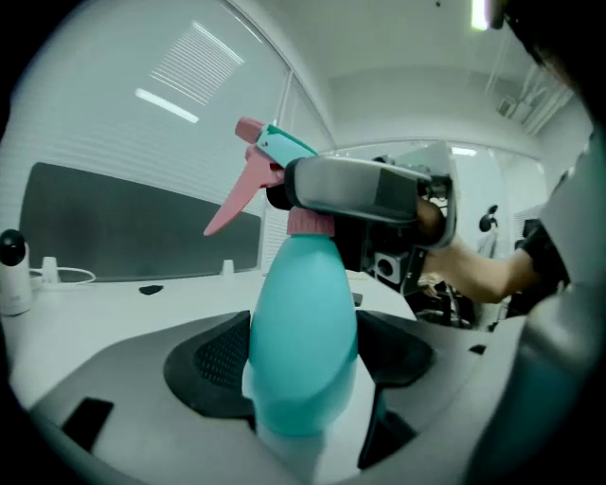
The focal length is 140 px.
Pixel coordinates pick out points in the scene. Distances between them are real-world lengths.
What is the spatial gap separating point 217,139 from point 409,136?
84.93 inches

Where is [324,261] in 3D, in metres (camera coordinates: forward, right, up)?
(0.076, 0.011, -0.010)

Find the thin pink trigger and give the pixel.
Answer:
(233, 205)

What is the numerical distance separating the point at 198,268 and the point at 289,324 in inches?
19.23

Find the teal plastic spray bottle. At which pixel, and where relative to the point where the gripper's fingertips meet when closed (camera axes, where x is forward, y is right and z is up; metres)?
(304, 322), offset (-0.050, -0.007, 0.017)

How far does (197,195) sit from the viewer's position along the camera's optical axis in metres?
0.427

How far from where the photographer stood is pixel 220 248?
18.78 inches

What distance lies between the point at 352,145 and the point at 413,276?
217.9 cm

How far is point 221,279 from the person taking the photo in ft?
1.408

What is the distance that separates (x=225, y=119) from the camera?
1.510 ft

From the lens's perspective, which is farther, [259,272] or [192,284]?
[259,272]

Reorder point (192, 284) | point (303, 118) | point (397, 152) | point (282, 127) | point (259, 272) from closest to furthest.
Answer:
point (192, 284) < point (259, 272) < point (282, 127) < point (303, 118) < point (397, 152)

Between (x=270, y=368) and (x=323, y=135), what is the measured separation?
1.918 m

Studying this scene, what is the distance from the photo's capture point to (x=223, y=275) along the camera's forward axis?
48.5cm

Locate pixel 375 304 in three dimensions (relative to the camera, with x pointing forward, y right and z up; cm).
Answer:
(31.7, 17.9, -15.4)

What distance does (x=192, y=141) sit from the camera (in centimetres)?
37.1

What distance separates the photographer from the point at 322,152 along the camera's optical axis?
1.426 meters

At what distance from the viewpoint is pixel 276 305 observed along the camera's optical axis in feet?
0.218

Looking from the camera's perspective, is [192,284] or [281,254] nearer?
[281,254]
